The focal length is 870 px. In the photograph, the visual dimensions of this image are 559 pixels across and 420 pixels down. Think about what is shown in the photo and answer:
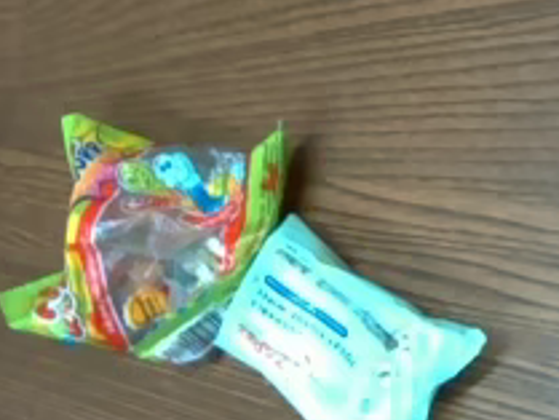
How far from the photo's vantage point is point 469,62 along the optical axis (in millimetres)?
411

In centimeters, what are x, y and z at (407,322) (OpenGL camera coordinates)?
(5.6, -4.8, -37.2)

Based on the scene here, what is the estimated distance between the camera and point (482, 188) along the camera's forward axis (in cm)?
39.4

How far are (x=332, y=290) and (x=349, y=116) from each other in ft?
0.329

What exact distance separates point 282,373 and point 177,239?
0.304 feet

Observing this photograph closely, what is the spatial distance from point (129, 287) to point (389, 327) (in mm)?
151

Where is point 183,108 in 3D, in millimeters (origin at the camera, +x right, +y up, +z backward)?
(-53, 59, -513)

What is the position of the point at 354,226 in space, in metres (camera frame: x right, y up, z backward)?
(0.039, -0.008, -0.430)

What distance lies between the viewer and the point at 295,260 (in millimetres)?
406

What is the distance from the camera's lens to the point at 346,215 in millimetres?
434

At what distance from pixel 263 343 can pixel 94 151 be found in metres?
0.148

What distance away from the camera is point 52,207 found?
0.558m

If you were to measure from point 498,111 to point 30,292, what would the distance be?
0.889 feet

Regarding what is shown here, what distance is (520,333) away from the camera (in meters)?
0.370

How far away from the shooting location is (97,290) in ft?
1.504

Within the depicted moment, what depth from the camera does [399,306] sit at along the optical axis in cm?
37.8

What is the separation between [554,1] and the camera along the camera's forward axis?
0.392 metres

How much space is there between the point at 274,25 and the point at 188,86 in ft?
0.212
